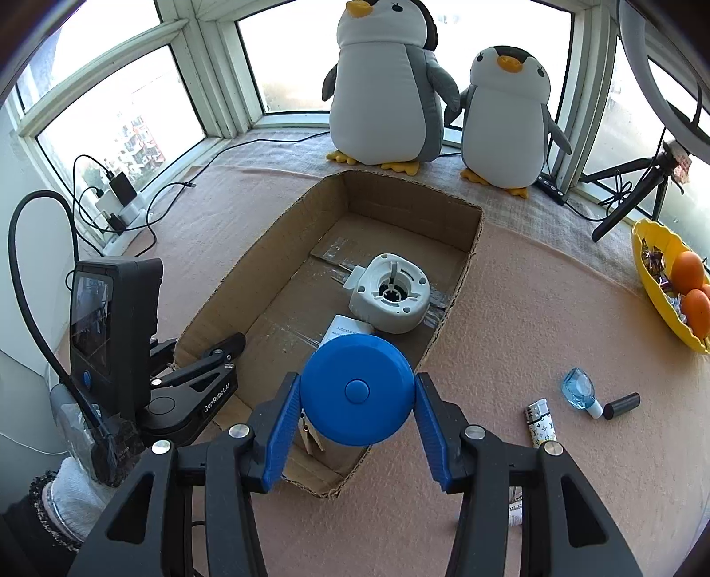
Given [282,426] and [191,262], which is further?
[191,262]

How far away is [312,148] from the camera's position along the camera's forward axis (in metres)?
0.443

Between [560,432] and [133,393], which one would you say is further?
[560,432]

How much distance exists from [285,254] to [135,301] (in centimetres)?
17.8

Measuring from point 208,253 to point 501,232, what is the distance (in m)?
0.378

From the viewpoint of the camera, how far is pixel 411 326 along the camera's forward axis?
0.682 feet

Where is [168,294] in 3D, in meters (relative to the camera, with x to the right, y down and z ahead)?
(-0.251, -0.019, 0.304)

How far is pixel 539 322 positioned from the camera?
8.99 inches

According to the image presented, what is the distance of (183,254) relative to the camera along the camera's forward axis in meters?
0.338

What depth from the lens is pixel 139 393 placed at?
0.103 m

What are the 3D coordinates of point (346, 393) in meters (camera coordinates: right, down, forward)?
(-0.004, 0.035, 0.109)

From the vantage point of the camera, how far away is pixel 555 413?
0.184m

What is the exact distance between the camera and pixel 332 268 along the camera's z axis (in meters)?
0.282

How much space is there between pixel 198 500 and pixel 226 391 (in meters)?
0.134

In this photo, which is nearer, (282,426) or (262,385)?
(282,426)

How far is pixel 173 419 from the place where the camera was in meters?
0.114

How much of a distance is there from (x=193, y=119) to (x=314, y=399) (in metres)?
0.732
